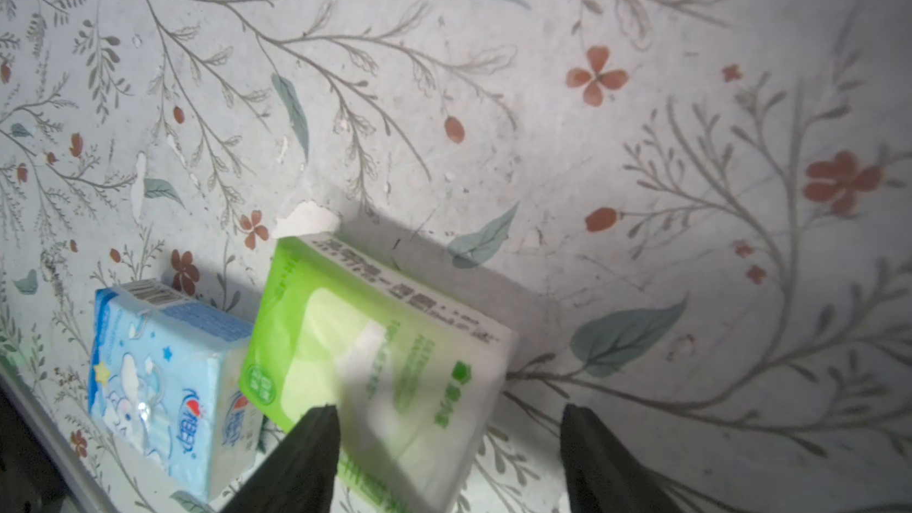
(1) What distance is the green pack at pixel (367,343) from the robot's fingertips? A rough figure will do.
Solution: Around 30 mm
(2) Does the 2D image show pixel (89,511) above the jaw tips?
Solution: No
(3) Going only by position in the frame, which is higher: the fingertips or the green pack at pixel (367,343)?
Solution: The green pack at pixel (367,343)
